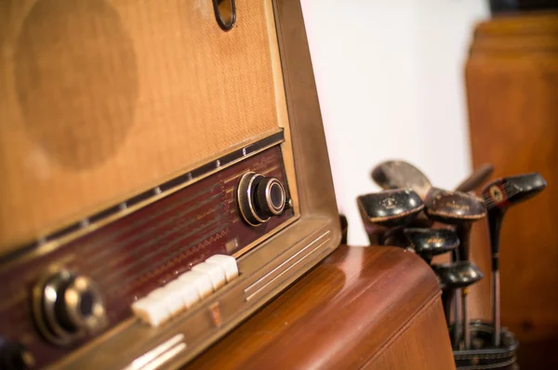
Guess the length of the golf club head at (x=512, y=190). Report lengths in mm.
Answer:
100
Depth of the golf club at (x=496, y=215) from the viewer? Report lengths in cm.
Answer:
146.1
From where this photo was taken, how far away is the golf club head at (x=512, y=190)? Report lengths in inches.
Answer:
55.2
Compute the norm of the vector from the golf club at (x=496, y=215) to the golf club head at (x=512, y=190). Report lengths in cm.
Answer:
7.2
